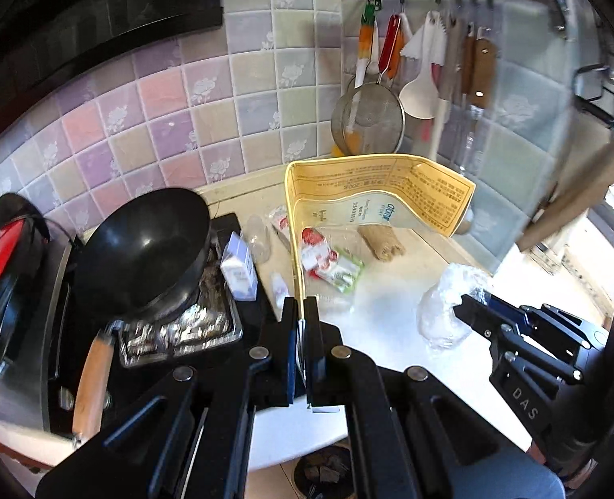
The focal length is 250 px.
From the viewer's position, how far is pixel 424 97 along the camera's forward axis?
0.981ft

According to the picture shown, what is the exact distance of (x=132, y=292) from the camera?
0.325 m

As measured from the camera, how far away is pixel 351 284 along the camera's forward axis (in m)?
0.367

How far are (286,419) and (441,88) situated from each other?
0.495 metres

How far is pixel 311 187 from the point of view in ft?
0.455

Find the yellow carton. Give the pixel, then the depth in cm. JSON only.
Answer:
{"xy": [372, 193], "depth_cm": 14.9}

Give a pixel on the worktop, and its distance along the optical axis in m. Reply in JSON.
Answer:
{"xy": [388, 325], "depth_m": 0.348}

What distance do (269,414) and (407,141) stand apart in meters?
0.493

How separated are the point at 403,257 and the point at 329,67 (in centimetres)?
46.2

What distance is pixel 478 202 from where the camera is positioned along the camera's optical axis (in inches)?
12.86

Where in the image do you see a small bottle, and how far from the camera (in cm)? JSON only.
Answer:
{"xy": [257, 237], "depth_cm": 47.8}

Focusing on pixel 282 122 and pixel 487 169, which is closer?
pixel 487 169

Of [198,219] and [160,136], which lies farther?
[160,136]

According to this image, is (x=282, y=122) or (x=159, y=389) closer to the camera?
(x=159, y=389)

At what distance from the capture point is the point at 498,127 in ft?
0.784

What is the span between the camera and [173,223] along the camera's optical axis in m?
0.369

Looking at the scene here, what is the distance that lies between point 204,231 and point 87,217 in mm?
421

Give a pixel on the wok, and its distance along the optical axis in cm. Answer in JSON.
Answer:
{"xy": [142, 249], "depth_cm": 36.1}

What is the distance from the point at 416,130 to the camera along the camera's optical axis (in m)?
0.362

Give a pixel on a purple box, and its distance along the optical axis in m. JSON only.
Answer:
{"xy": [239, 271], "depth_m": 0.326}

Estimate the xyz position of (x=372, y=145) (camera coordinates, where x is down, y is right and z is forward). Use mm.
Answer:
(-184, 119, 404)

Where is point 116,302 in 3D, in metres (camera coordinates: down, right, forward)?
(0.084, -0.288, 0.290)
